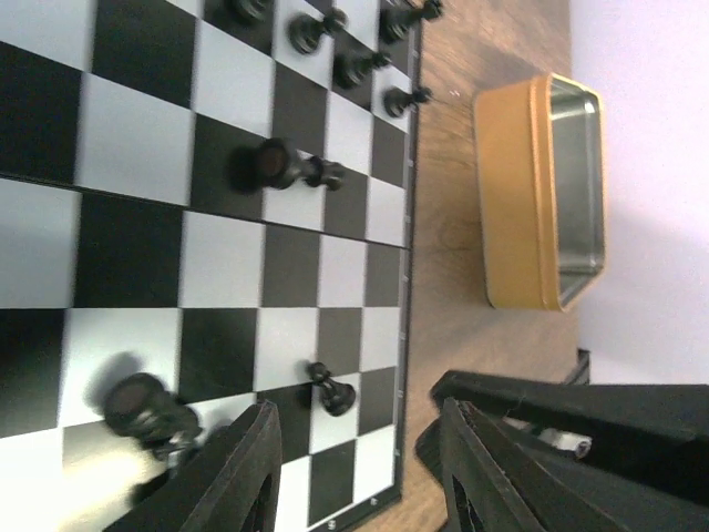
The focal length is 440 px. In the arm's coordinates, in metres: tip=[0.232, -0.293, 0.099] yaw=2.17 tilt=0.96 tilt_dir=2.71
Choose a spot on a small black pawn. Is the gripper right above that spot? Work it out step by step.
Small black pawn: at (338, 396)
Spot straight below the gripper: (187, 378)
Offset right in the picture ≈ 0.064 m
Offset up in the picture ≈ -0.018 m
Picture right, in the arm's axes = (cos(yaw), sin(yaw)) = (cos(2.17), sin(2.17)) = (-0.564, 0.826)
Picture up, in the arm's axes = (-sin(yaw), cos(yaw)) = (-0.826, -0.564)
Move = offset right × picture right + offset up × picture up = 0.064 × (-0.564, 0.826) + (-0.018) × (-0.826, -0.564) = (-0.021, 0.063) m
New position = tip + move = (0.232, -0.293) + (-0.021, 0.063) = (0.211, -0.230) m
Length of the move = √((-0.021)² + 0.063²) = 0.066 m
Lined up (within 0.02 m)? 0.066 ≥ 0.02, so no
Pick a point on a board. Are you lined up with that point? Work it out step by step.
Board: at (139, 266)
Spot straight below the gripper: (187, 378)
Offset right in the picture ≈ -0.015 m
Offset up in the picture ≈ 0.037 m
Picture right, in the arm's axes = (cos(yaw), sin(yaw)) = (cos(2.17), sin(2.17)) = (-0.564, 0.826)
Picture up, in the arm's axes = (-sin(yaw), cos(yaw)) = (-0.826, -0.564)
Move = offset right × picture right + offset up × picture up = -0.015 × (-0.564, 0.826) + 0.037 × (-0.826, -0.564) = (-0.022, -0.033) m
New position = tip + move = (0.232, -0.293) + (-0.022, -0.033) = (0.210, -0.326) m
Length of the move = √((-0.022)² + (-0.033)²) = 0.040 m
Lined up (within 0.02 m)? 0.040 ≥ 0.02, so no
